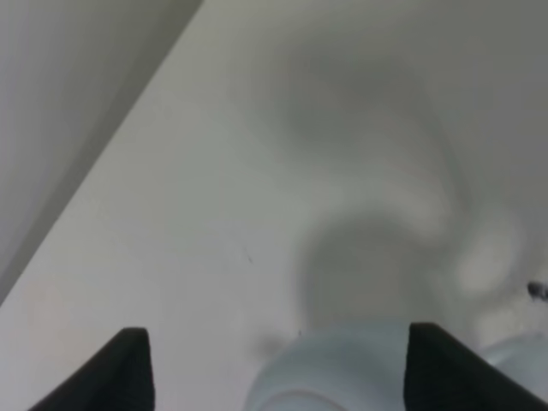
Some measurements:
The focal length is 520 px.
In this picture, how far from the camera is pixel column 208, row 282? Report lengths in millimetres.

269 mm.

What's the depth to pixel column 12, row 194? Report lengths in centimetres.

Around 40.2 cm.

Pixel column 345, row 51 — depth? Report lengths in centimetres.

21.5 cm.

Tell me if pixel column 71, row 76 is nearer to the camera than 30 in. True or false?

true

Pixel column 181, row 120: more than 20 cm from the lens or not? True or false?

true

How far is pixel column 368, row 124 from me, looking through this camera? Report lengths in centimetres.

About 21.1 cm from the camera.

